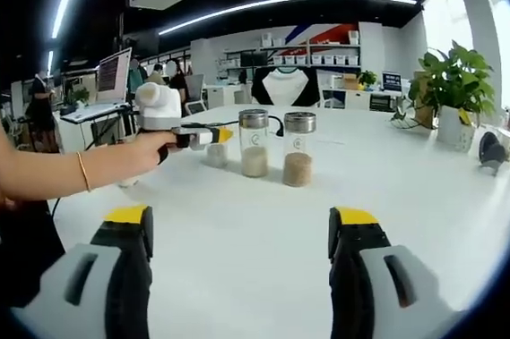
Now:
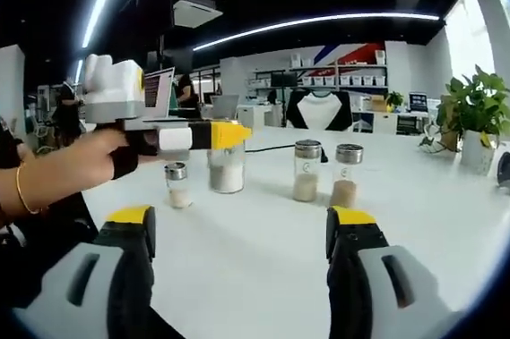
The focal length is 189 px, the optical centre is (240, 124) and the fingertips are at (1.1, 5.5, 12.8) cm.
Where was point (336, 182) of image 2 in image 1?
[288, 155]
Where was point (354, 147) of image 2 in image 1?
[304, 113]
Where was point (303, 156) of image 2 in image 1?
[247, 125]
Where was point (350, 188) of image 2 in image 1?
[303, 161]
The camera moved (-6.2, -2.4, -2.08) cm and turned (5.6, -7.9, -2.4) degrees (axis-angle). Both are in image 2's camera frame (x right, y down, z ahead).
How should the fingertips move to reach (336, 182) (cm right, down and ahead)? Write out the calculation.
Match in image 1: (288, 155)
Lens distortion: too large to triangulate
Estimated depth ~ 31.3 cm
Right of the camera ~ 18.2 cm
Down from the camera ~ 11.1 cm
From the fingertips = (right, down, depth) - fingertips = (18.2, 11.1, 31.3) - (1.1, 5.5, 12.8) = (17.1, 5.6, 18.5) cm
Would the fingertips close on that exact spot? no
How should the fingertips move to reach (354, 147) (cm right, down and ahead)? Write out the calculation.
Match in image 1: (304, 113)
Lens distortion: too large to triangulate
Estimated depth ~ 30.5 cm
Right of the camera ~ 21.2 cm
Down from the camera ~ 4.2 cm
From the fingertips = (right, down, depth) - fingertips = (21.2, 4.2, 30.5) - (1.1, 5.5, 12.8) = (20.1, -1.3, 17.7) cm
Would the fingertips close on that exact spot? no
